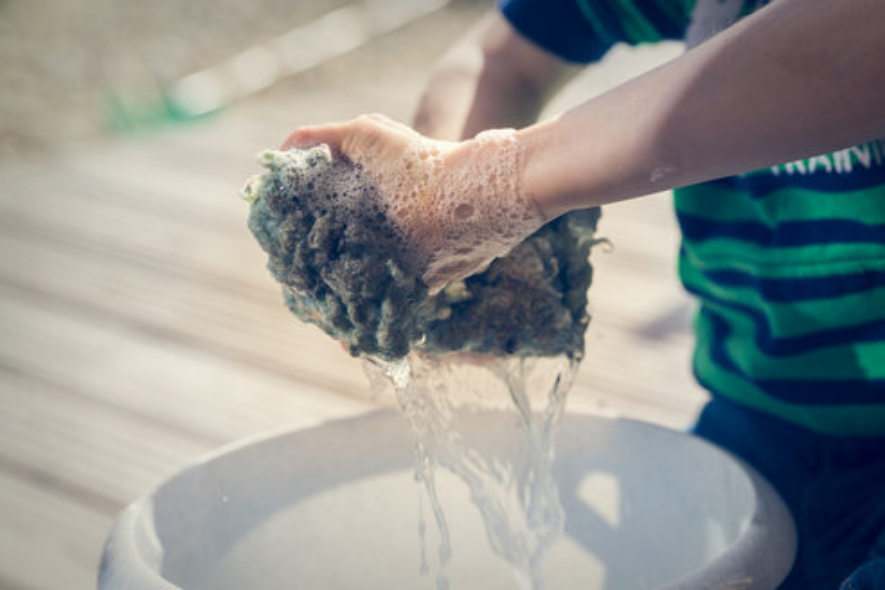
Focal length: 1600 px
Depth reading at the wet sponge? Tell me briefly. In this image, the depth of the wet sponge is roughly 76.0 cm.
